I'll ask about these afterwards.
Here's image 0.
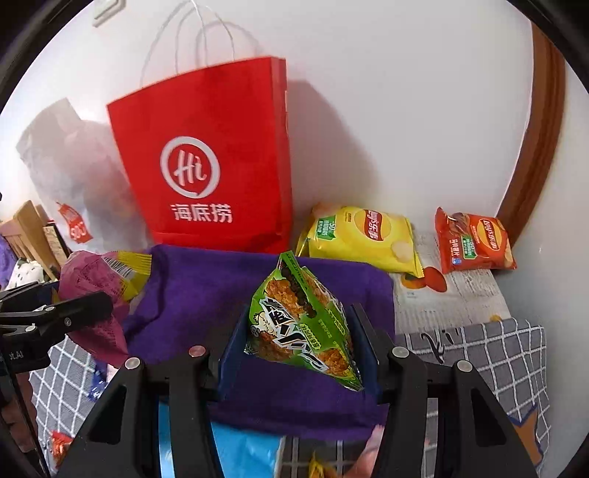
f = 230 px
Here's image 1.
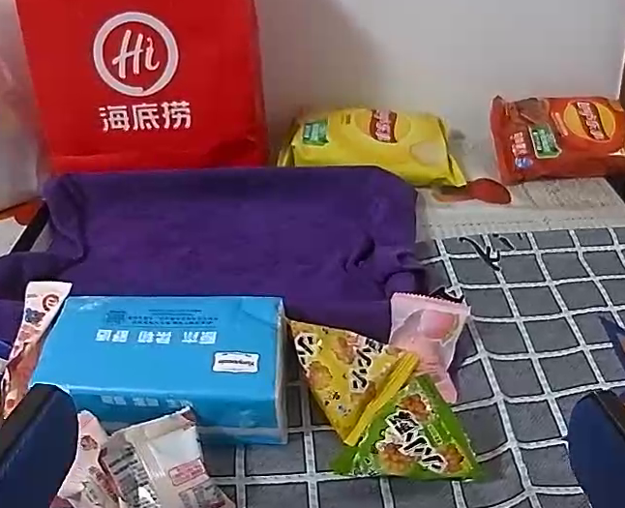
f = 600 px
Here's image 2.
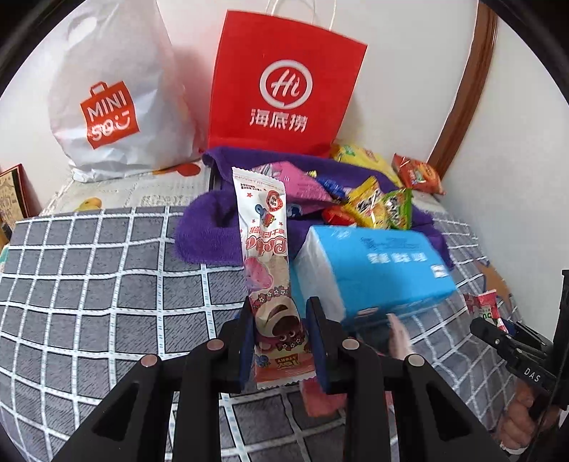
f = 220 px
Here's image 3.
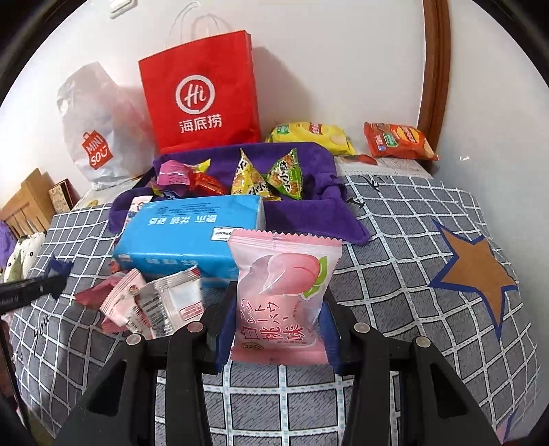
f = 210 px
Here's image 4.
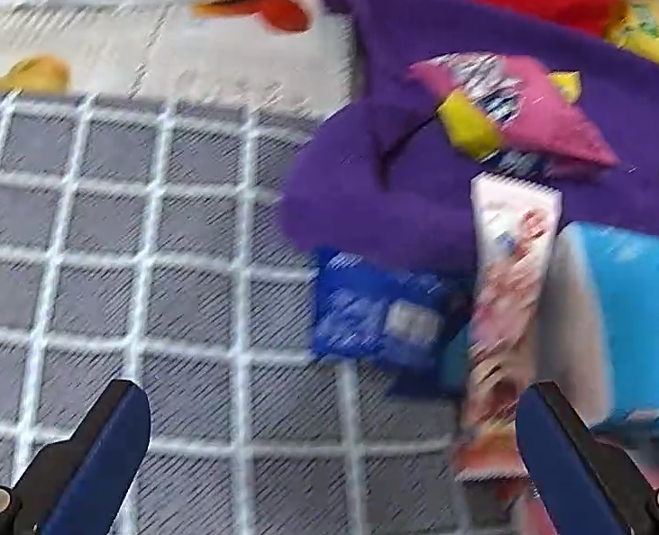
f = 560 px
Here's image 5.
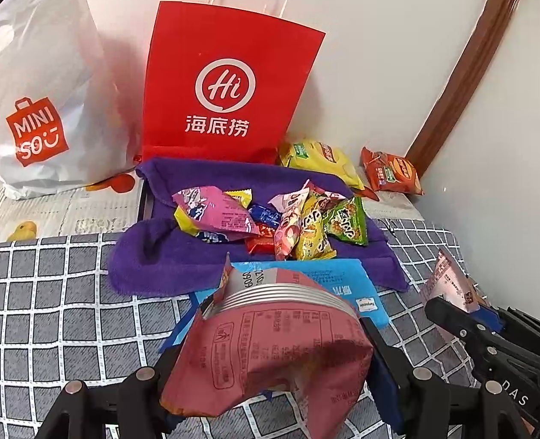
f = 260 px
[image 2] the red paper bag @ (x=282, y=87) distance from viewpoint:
29.6 cm.
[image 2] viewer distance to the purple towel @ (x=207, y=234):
18.4 cm.
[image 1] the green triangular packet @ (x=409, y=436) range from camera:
31.9 cm.
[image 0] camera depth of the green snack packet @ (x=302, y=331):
8.4 cm.
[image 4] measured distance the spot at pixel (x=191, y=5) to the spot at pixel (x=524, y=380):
31.2 cm.
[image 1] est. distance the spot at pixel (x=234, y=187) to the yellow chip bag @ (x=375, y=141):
15.3 cm.
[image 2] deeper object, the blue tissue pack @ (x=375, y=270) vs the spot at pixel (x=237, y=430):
The blue tissue pack @ (x=375, y=270).
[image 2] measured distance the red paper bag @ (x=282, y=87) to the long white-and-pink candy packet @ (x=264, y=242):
29.8 cm.
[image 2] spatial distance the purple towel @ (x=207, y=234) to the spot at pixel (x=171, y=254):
4.7 cm.
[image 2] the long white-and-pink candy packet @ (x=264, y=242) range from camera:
11.0 cm.
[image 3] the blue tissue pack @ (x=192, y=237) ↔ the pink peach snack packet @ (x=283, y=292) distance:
11.7 cm.
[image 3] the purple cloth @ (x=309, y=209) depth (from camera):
23.5 cm.
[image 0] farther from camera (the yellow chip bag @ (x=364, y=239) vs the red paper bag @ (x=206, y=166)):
The yellow chip bag.
